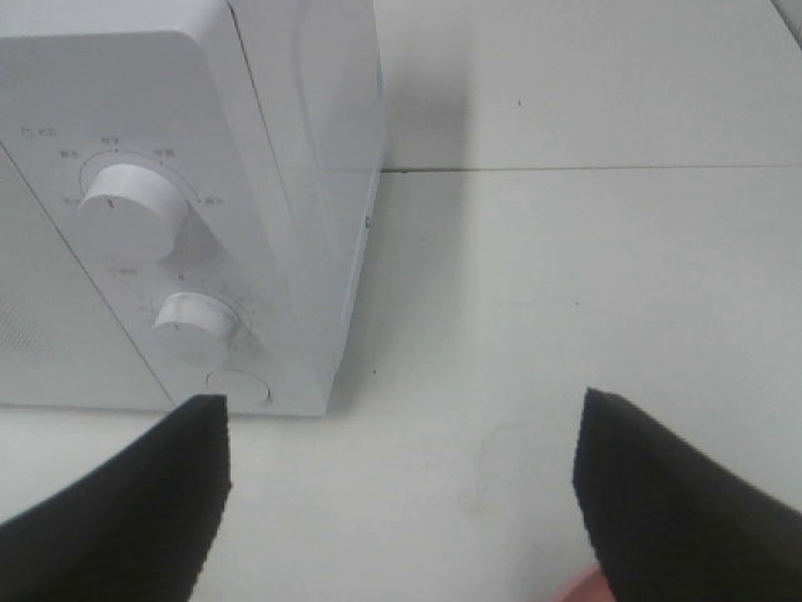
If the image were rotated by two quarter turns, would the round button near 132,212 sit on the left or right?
right

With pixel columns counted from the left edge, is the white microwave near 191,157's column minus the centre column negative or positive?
negative

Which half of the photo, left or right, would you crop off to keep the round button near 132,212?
right

